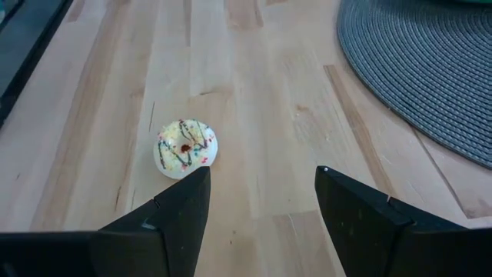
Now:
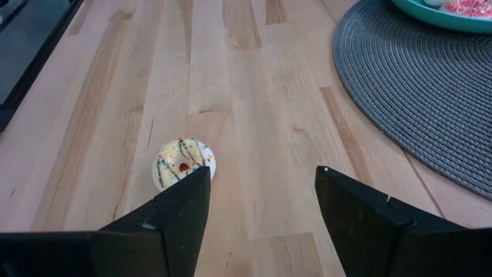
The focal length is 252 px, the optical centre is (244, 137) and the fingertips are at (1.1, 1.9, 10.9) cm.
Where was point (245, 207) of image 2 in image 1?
[248, 187]
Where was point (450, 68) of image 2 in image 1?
[461, 42]
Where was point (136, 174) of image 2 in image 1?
[138, 156]
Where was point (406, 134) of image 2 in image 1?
[414, 110]
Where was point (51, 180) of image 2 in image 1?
[55, 164]
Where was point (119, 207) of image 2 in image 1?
[122, 189]
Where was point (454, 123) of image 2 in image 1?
[465, 98]
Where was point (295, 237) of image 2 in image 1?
[299, 215]
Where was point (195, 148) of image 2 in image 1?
[196, 129]
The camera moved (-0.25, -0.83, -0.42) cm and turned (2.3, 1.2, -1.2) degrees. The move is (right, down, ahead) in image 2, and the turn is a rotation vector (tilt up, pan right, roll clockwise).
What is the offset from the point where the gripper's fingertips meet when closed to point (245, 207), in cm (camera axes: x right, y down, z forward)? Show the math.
Same point in image 1: (248, 187)
Lens distortion: small
With the camera's turn undone = (248, 187) rotated by (-2.3, -1.2, 1.2) degrees = (242, 198)
Disparity in y = 198 − 207 = -9 px, too small to triangulate
Depth ≈ 18.2 cm
Right of the camera = (x − centre x) × depth / focal length = (245 − 244) × 18.2 / 252 = 0.1 cm
Down from the camera = (y − centre y) × depth / focal length = (207 − 137) × 18.2 / 252 = 5.1 cm
From the fingertips = (right, down, depth) − fingertips = (0.1, 5.1, 18.2) − (1.1, 1.9, 10.9) = (-1.0, 3.2, 7.3) cm
Between the fingers? no
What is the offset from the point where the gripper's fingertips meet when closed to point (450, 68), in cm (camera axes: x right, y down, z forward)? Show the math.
Same point in image 1: (461, 42)
Lens distortion: small
With the camera's turn undone = (461, 42) rotated by (-2.3, -1.2, 1.2) degrees = (451, 59)
Disparity in y = 59 − 68 = -9 px, too small to triangulate
Depth ≈ 24.6 cm
Right of the camera ≈ 20.4 cm
Down from the camera ≈ -6.8 cm
From the fingertips = (right, down, depth) − fingertips = (20.4, -6.8, 24.6) − (1.1, 1.9, 10.9) = (19.3, -8.7, 13.7) cm
Between the fingers? no
